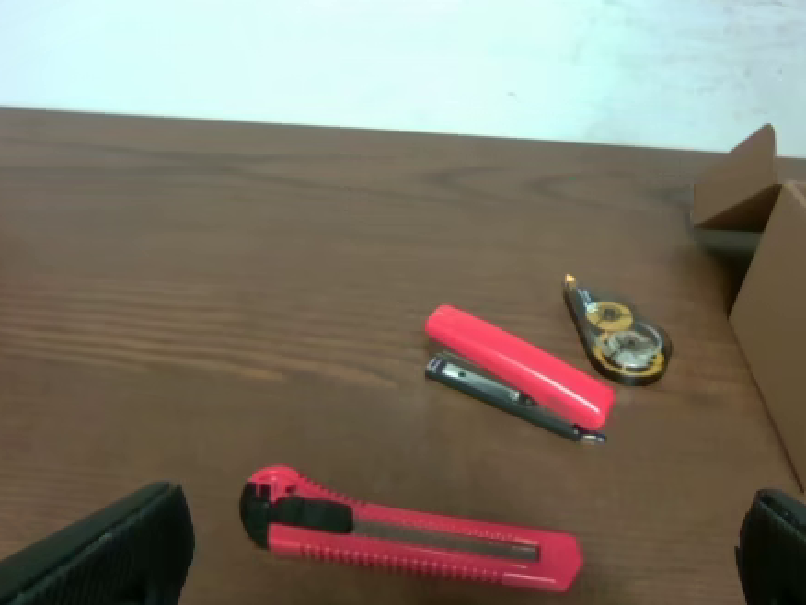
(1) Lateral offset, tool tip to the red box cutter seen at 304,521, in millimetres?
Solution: 65 millimetres left
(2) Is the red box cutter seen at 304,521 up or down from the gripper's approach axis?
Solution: down
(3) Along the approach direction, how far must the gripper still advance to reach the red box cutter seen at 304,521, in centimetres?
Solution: ~11.2 centimetres
